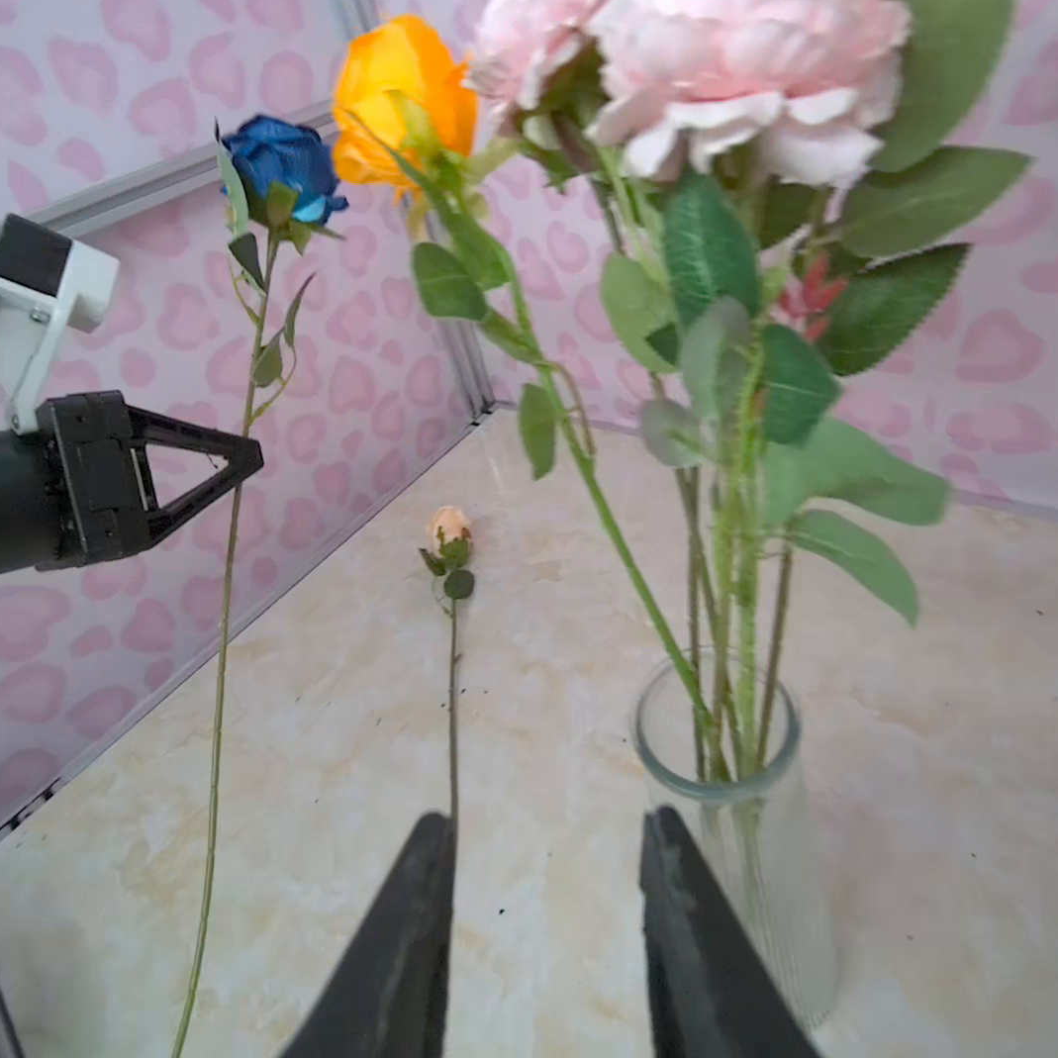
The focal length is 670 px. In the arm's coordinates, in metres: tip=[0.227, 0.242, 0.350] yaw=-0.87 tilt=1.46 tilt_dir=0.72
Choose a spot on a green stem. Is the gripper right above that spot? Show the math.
Green stem: at (274, 235)
Going straight down, the gripper lands: below the picture
Gap right in the picture: about -0.134 m
Gap up in the picture: about 0.314 m
Picture right, in the arm's axes = (cos(yaw), sin(yaw)) = (cos(-0.87), sin(-0.87)) = (0.645, -0.764)
Picture up, in the arm's axes = (-sin(yaw), cos(yaw)) = (0.764, 0.645)
Move = gap right * picture right + gap up * picture up = -0.134 * (0.645, -0.764) + 0.314 * (0.764, 0.645) = (0.153, 0.305) m
New position = tip + move = (0.227, 0.242) + (0.153, 0.305) = (0.380, 0.547) m
Length of the move = sqrt(0.153^2 + 0.305^2) = 0.341 m
Lined up (within 0.02 m)? 0.341 >= 0.02, so no
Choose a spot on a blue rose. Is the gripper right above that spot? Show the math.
Blue rose: at (281, 152)
Going straight down, the gripper lands: below the picture
Gap right in the picture: about -0.118 m
Gap up in the picture: about 0.324 m
Picture right, in the arm's axes = (cos(yaw), sin(yaw)) = (cos(-0.87), sin(-0.87)) = (0.645, -0.764)
Picture up, in the arm's axes = (-sin(yaw), cos(yaw)) = (0.764, 0.645)
Move = gap right * picture right + gap up * picture up = -0.118 * (0.645, -0.764) + 0.324 * (0.764, 0.645) = (0.171, 0.299) m
New position = tip + move = (0.227, 0.242) + (0.171, 0.299) = (0.398, 0.541) m
Length of the move = sqrt(0.171^2 + 0.299^2) = 0.344 m
Lined up (within 0.02 m)? 0.344 >= 0.02, so no
